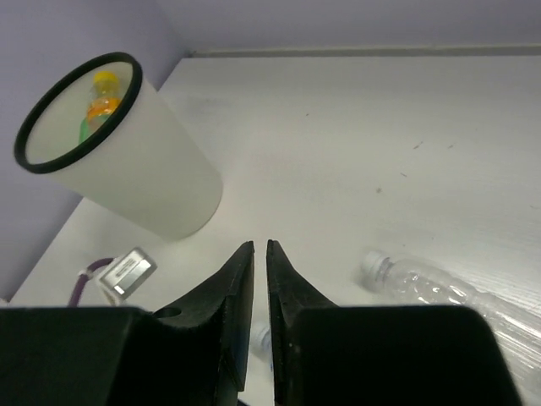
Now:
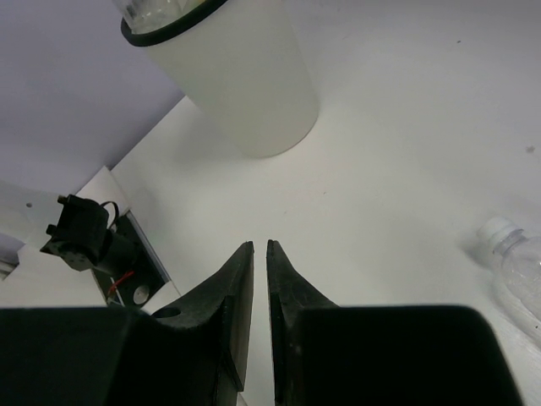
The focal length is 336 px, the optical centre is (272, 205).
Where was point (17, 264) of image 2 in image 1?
out of view
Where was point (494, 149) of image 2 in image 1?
[355, 195]
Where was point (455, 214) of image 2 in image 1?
[343, 255]
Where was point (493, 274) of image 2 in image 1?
[382, 295]
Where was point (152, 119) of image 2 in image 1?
[47, 233]
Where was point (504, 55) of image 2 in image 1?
[341, 121]
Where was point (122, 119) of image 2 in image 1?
[12, 243]
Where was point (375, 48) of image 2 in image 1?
[246, 129]
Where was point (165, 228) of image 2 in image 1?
hidden
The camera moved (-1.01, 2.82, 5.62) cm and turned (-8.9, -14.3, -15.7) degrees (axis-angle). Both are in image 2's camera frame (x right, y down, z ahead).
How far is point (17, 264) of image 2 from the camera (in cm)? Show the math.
In image 1: out of view, so can't triangulate
Depth by eye ≈ 73.0 cm
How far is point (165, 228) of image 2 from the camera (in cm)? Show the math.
In image 1: hidden, so can't triangulate
Depth by eye ≈ 56.0 cm
